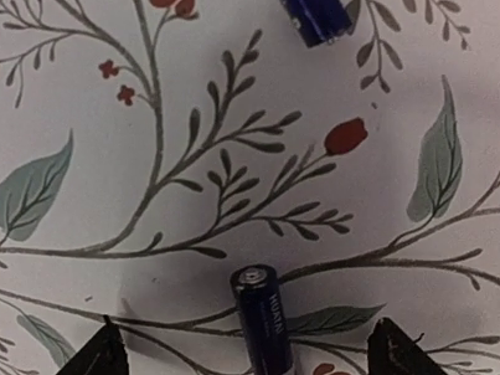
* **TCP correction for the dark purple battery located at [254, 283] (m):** right by 0.00, up by 0.02
